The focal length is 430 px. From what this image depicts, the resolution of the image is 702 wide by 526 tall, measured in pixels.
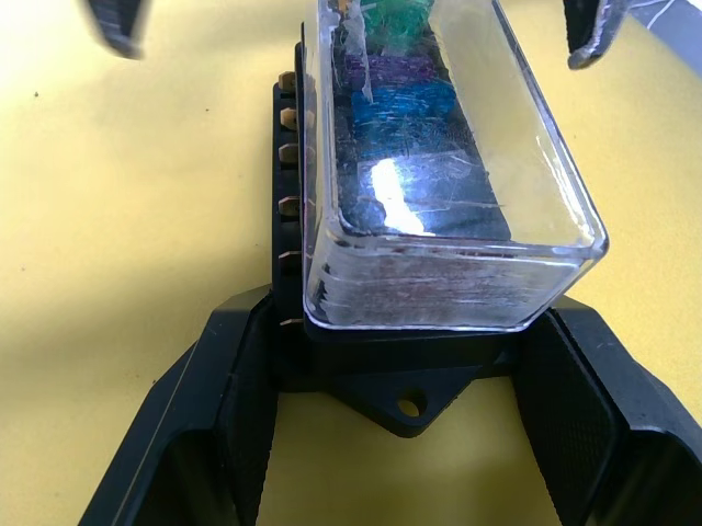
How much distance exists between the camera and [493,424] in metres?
0.089

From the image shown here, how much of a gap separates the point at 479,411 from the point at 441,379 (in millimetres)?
17

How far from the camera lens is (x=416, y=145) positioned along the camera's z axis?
94mm

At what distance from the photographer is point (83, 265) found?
11.1cm

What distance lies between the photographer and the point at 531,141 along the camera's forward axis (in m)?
0.077

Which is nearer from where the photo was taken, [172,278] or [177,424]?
[177,424]

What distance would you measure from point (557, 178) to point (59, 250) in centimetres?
11.9

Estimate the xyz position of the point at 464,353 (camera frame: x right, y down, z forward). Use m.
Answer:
(0.021, 0.017, 0.079)

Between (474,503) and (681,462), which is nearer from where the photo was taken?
(681,462)

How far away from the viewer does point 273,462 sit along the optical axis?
84 millimetres

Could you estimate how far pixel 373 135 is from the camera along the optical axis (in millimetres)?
95

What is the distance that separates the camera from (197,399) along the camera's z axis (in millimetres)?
61

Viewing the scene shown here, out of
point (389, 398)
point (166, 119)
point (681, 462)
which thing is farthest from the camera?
point (166, 119)

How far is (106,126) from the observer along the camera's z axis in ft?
0.468

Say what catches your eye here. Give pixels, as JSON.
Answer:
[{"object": "clear cover", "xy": [438, 163]}]

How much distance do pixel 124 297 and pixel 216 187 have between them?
39 millimetres

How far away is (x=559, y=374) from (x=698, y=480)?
2.1cm

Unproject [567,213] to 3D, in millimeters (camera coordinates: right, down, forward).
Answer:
(34, -7, 67)
